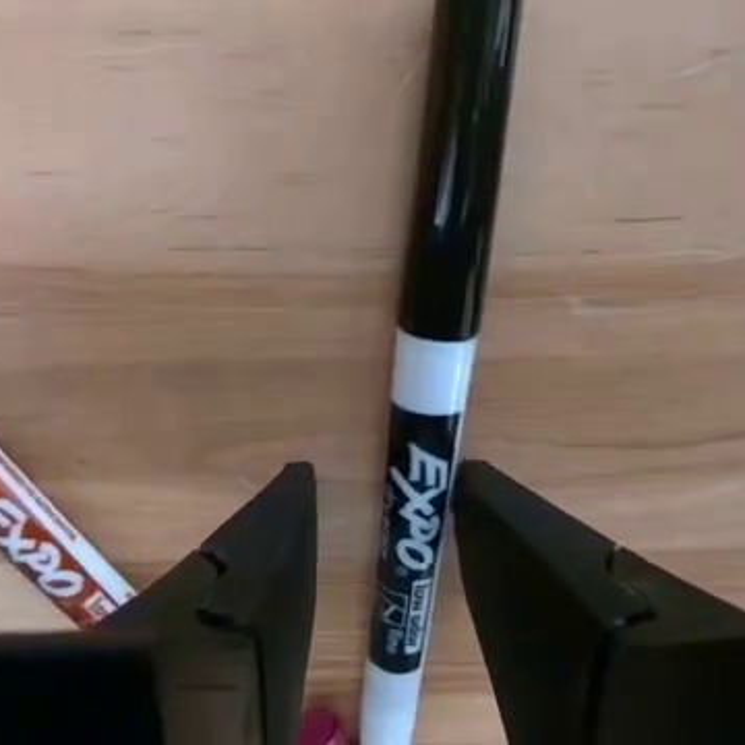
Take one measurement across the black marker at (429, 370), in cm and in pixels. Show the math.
True span ≈ 1.1 cm
Edges: (392, 366), (472, 376)
Span in the image = √((472 − 392)² + (376 − 366)²) = 81 px
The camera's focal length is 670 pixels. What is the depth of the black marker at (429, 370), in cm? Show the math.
Depth = focal length × true span ÷ span in the image = 670 × 1.1 ÷ 81 = 9.1 cm
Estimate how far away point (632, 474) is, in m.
0.107
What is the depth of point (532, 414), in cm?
10.3
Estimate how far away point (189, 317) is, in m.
0.097
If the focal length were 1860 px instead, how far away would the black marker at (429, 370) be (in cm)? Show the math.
Depth = focal length × true span ÷ span in the image = 1860 × 1.1 ÷ 81 = 25.3 cm
